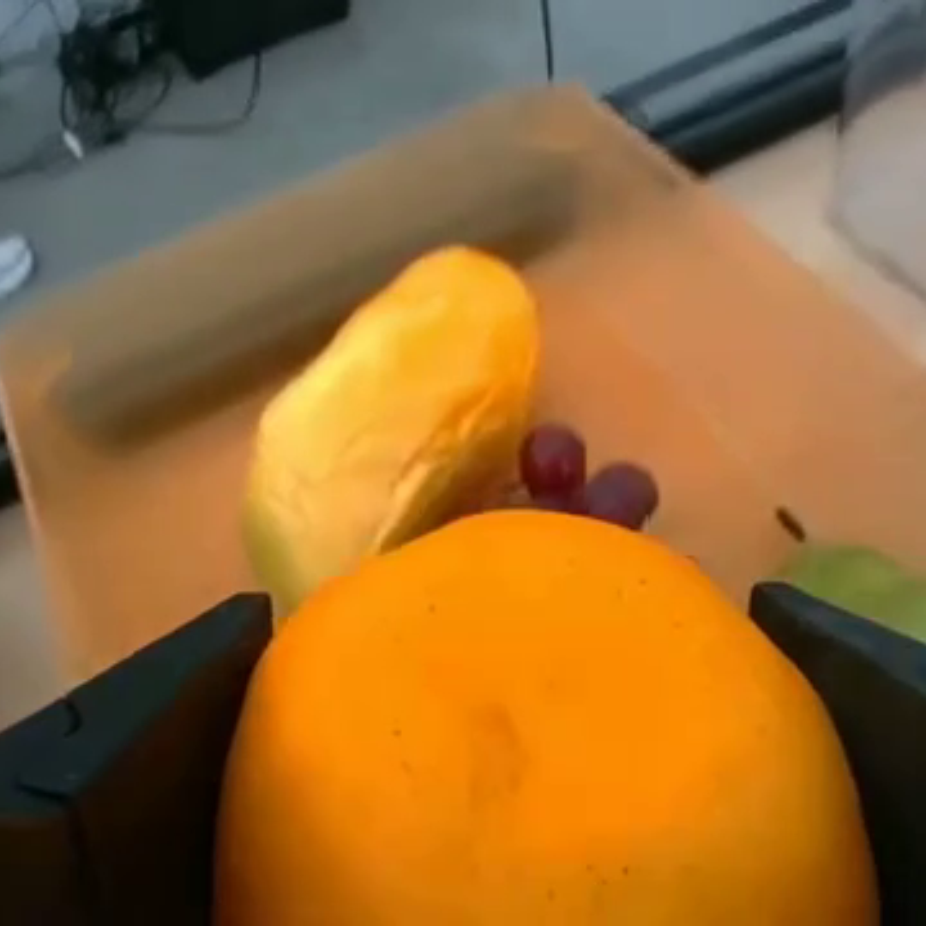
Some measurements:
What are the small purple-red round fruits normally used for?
They look like grapes, which are normally eaten as a snack or made into juice or wine.

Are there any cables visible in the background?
Yes, there are dark cables on the floor in the background.

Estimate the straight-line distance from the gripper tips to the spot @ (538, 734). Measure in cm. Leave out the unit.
4

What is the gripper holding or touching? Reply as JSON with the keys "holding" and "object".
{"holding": true, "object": "round orange fruit"}

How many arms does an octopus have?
An octopus has eight arms.

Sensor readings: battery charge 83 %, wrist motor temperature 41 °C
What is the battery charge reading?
83 %

